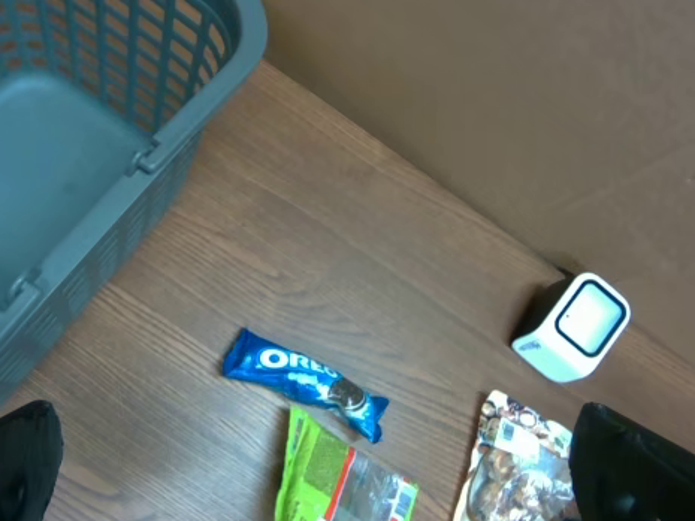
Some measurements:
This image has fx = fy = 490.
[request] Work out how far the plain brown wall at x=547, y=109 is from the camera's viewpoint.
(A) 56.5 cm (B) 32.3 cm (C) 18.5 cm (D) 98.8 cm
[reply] A
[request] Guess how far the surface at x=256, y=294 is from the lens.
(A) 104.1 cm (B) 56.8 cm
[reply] B
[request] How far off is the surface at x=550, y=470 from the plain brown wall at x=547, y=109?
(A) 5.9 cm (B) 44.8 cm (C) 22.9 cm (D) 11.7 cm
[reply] B
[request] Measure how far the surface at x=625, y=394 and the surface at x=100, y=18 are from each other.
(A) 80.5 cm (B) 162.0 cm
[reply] A
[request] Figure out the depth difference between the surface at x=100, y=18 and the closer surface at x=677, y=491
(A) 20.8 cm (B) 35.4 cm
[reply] B
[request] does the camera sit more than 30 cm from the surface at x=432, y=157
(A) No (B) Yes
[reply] B
